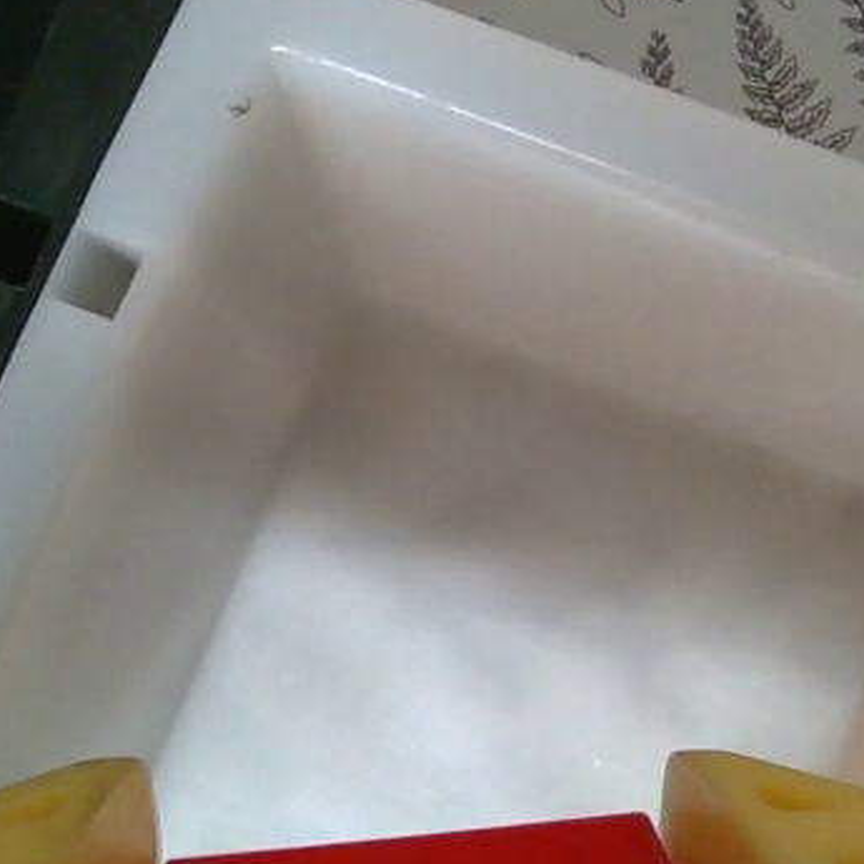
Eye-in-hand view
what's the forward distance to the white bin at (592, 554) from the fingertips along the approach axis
0.063 meters

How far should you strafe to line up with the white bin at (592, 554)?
0.030 meters to the right

